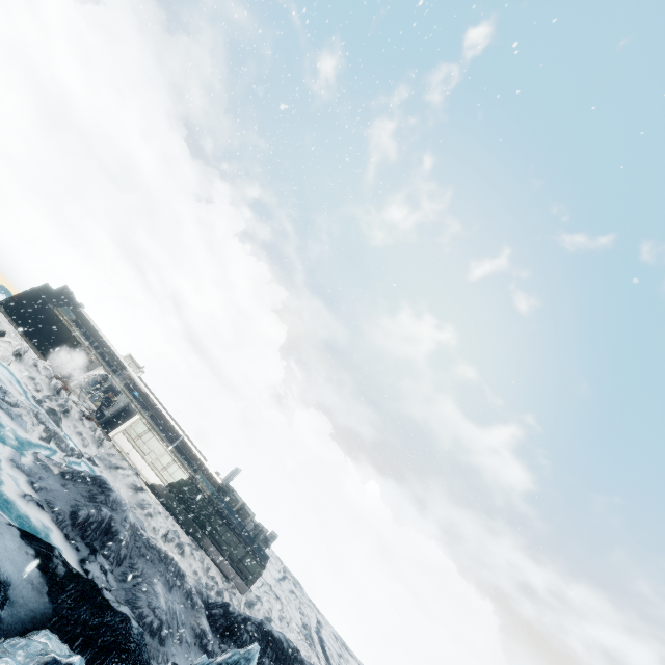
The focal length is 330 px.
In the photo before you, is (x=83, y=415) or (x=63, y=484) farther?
(x=83, y=415)

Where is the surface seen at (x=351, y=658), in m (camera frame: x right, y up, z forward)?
(3.13, -53.03, 54.12)

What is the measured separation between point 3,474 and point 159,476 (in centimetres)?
1897

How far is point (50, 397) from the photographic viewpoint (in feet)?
76.9

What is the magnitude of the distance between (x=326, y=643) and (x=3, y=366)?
5163 cm

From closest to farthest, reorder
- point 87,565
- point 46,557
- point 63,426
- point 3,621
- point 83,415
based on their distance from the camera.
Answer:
1. point 3,621
2. point 46,557
3. point 87,565
4. point 63,426
5. point 83,415

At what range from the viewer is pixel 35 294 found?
1120 inches

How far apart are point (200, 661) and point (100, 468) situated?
2218cm

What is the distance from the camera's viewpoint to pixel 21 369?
2255 cm

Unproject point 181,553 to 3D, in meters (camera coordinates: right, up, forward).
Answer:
(-11.07, -16.17, 24.34)

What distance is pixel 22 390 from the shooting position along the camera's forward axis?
69.9 feet

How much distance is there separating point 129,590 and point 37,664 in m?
7.90

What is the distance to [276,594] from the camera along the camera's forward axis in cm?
4138

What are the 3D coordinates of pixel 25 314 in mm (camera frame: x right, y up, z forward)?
(-25654, 1519, 27781)

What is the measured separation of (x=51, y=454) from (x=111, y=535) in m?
7.38

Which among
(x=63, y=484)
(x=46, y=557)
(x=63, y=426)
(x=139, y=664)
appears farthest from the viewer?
(x=63, y=426)

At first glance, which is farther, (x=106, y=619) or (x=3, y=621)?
(x=106, y=619)

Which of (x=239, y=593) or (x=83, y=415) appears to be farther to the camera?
(x=239, y=593)

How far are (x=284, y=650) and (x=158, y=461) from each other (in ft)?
57.1

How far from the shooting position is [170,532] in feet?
83.6

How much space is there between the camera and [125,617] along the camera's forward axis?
893 centimetres

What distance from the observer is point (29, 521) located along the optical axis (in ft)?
37.2

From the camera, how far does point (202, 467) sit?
32750mm
